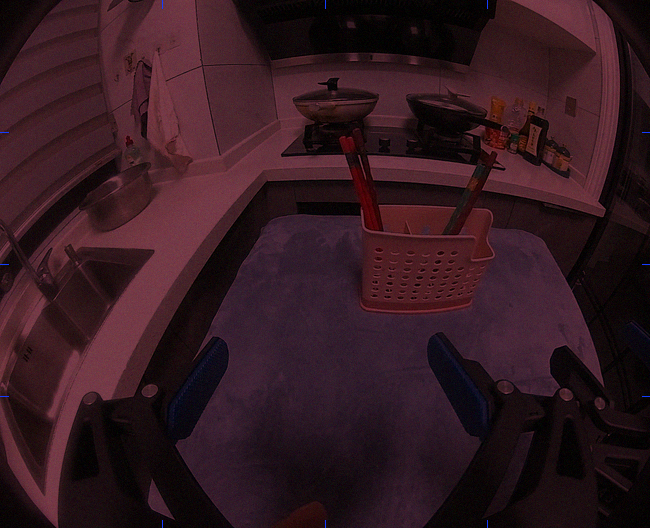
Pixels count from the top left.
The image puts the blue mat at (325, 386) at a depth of 29 cm.
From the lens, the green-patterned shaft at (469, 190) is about 27 cm away.
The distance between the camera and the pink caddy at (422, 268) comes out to 29 cm.
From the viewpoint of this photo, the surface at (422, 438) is 22 cm away.
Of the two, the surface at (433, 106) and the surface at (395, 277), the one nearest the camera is the surface at (395, 277).
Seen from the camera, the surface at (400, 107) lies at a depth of 97 cm.
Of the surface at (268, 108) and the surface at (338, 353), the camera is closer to the surface at (338, 353).
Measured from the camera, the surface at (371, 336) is 33 cm away.
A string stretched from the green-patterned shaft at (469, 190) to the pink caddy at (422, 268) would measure 12 cm.
